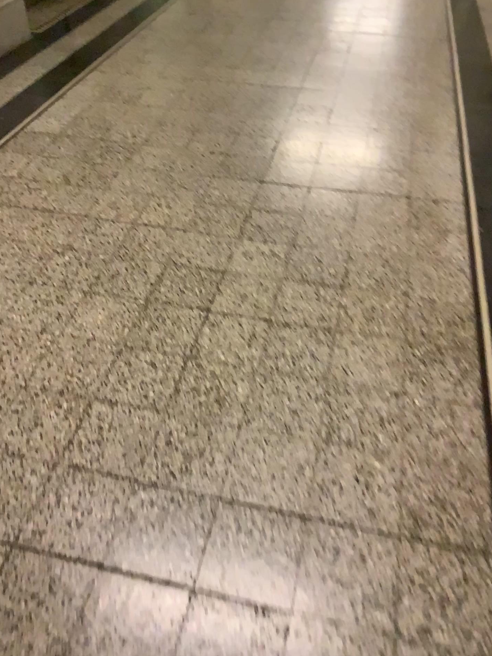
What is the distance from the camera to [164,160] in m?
2.43

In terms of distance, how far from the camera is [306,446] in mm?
1364

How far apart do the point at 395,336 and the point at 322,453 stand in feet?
1.57

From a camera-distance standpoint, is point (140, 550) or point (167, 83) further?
point (167, 83)

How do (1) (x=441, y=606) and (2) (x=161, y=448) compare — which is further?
(2) (x=161, y=448)

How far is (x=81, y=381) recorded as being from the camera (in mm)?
1515

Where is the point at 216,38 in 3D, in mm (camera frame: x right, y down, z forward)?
(-198, -1923, 3643)

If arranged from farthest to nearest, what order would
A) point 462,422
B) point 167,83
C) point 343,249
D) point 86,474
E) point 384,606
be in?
point 167,83 > point 343,249 > point 462,422 > point 86,474 > point 384,606

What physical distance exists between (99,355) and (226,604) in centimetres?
78

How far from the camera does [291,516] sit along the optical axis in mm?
1233

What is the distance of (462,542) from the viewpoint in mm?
1193

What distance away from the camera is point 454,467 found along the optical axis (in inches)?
52.1

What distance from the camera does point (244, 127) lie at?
2.68 m

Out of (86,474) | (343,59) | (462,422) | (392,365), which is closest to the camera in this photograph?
(86,474)

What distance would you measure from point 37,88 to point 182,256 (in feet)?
5.96

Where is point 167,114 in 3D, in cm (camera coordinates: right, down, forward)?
(-40, -109, 280)

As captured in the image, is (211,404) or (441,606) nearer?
(441,606)

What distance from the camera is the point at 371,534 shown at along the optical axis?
120 cm

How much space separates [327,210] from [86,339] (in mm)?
1063

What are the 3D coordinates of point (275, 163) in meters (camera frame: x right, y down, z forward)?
(0.13, -0.72, 2.42)

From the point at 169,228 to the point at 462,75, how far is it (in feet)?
7.30

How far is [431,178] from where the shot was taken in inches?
91.2

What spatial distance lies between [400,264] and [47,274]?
120 centimetres
